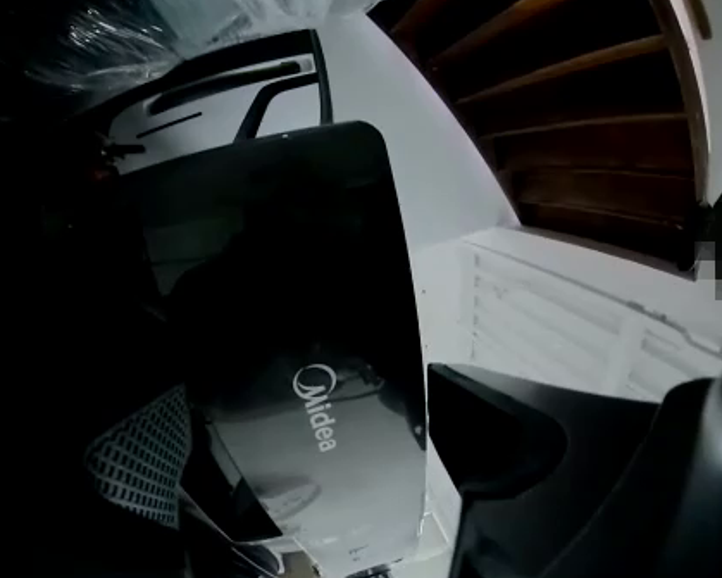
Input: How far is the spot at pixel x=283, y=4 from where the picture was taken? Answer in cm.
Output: ~22.8 cm
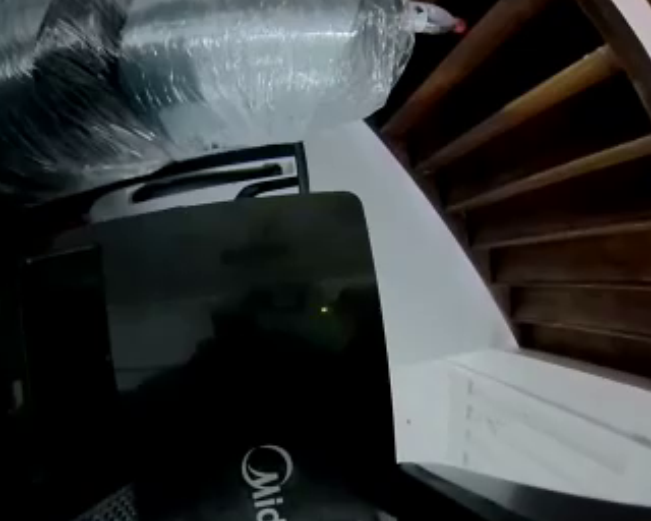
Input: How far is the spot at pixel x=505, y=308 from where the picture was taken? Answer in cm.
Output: ~182.1 cm
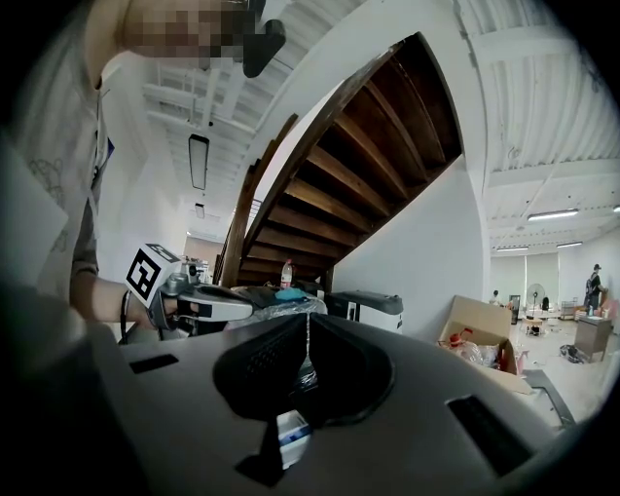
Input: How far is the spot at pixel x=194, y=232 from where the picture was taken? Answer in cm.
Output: ~519.1 cm
